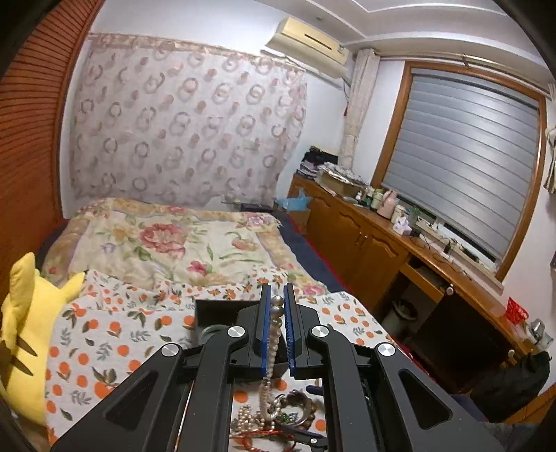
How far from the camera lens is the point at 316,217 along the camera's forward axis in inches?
79.20

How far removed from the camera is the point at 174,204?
6.290 ft

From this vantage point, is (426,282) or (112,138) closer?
(426,282)

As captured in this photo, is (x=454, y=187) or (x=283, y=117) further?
(x=283, y=117)

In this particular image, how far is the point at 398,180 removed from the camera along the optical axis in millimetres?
1740

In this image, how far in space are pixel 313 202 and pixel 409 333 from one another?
1488 mm

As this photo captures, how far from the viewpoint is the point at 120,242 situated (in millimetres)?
813

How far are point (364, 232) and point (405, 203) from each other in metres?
0.578

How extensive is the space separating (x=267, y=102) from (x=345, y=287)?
70.01 inches

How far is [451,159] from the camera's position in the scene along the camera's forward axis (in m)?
1.252

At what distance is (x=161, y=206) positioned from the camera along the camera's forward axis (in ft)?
4.039

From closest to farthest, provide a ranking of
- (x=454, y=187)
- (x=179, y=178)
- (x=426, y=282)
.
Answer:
(x=426, y=282) → (x=454, y=187) → (x=179, y=178)

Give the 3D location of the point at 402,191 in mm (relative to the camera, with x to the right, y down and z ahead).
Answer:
(1152, -421, 1715)

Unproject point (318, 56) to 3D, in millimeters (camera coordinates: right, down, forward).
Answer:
(405, -1800, 1548)

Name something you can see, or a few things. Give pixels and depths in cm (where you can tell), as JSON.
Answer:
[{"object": "wooden cabinet", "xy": [365, 243], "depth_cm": 153.1}, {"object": "white pearl necklace", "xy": [276, 322]}, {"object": "yellow plush toy", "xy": [21, 330]}]

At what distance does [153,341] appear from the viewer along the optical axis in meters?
0.270

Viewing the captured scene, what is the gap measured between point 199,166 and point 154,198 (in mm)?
534

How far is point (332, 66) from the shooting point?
1.658 m
